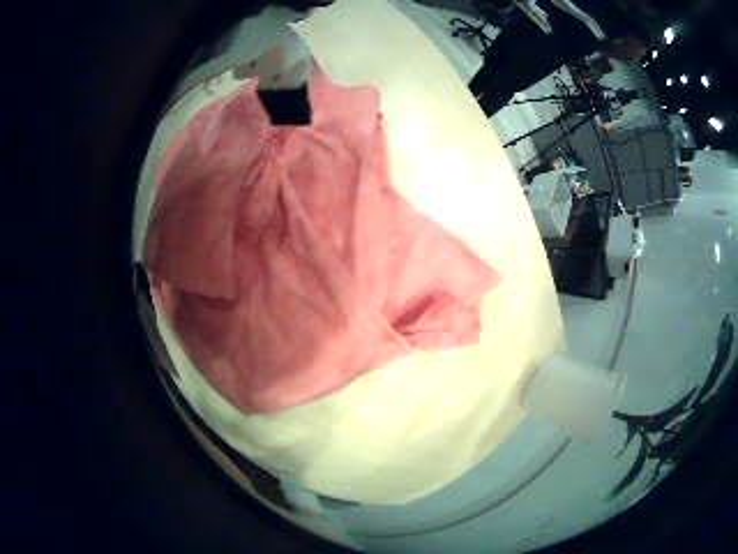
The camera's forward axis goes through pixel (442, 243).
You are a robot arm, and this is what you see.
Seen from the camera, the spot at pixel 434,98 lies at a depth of 18.3 centimeters.
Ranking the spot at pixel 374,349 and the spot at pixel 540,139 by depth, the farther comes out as the spot at pixel 540,139.
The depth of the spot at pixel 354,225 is 9.7 centimeters.
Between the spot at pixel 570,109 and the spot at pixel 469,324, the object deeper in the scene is the spot at pixel 570,109.
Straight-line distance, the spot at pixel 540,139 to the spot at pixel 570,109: 99.1 centimeters.
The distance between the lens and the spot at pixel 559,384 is 25.7 centimeters.
